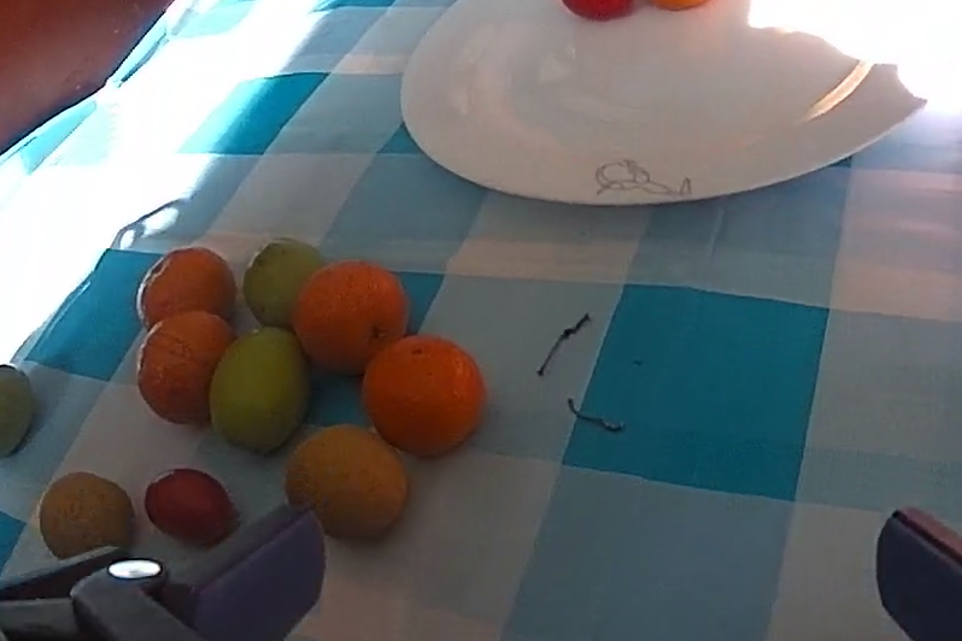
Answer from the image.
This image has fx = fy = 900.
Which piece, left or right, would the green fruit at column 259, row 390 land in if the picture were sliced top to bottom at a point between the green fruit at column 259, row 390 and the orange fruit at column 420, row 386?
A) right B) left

B

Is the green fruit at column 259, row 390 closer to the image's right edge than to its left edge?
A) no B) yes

A

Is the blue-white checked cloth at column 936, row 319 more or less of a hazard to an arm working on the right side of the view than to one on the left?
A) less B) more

B

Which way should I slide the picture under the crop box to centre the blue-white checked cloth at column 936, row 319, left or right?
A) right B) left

B

